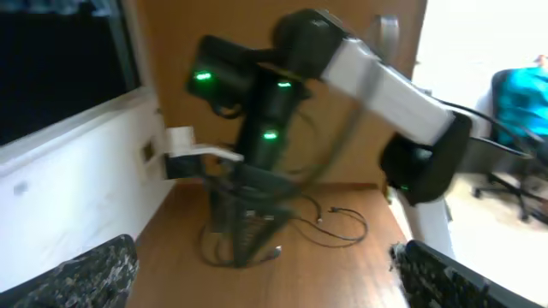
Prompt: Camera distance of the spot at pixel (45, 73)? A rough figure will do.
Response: 58 centimeters

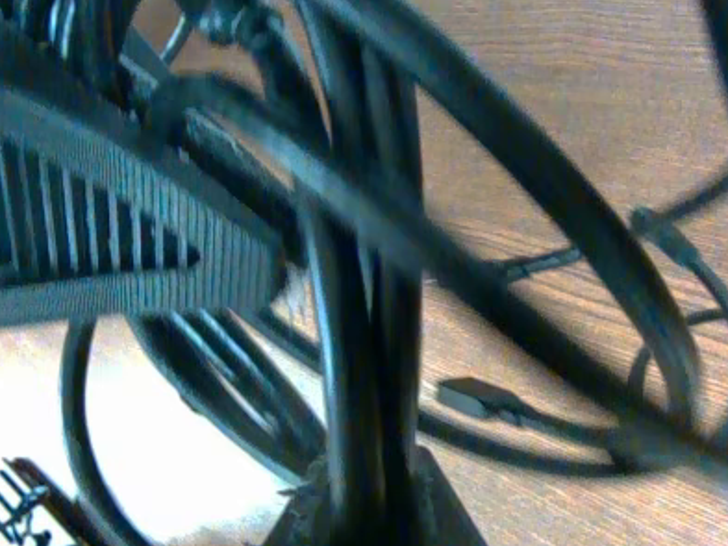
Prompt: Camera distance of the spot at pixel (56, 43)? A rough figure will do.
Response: 11 centimeters

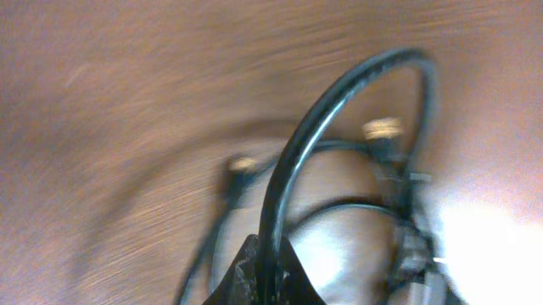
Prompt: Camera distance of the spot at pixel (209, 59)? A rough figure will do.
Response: 16 centimeters

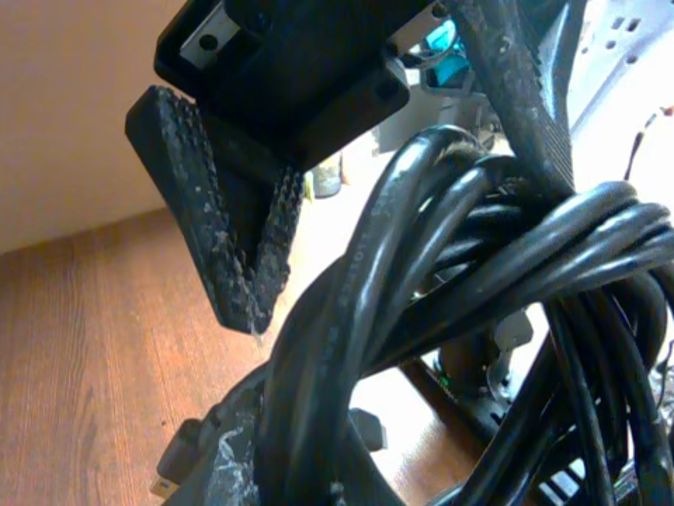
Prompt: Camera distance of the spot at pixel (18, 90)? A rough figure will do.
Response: 60 centimeters

